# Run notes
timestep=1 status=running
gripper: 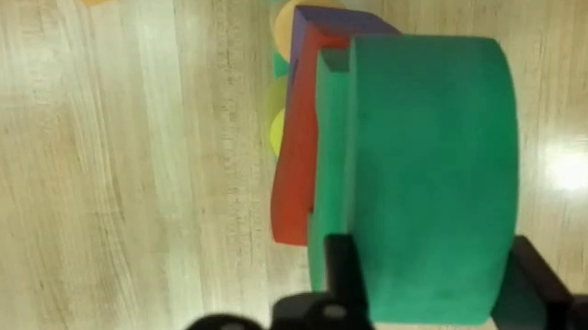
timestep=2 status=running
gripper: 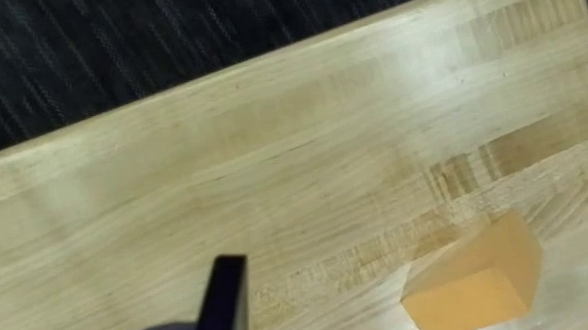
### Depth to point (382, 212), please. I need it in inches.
17.7 inches

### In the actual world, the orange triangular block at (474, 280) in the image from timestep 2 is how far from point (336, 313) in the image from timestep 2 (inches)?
3.6 inches

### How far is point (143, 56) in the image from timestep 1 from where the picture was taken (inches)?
19.5 inches

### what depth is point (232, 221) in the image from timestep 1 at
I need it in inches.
21.2 inches

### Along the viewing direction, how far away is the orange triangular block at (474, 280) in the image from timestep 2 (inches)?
16.5 inches

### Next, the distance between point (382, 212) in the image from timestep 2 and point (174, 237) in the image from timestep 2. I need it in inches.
5.4 inches

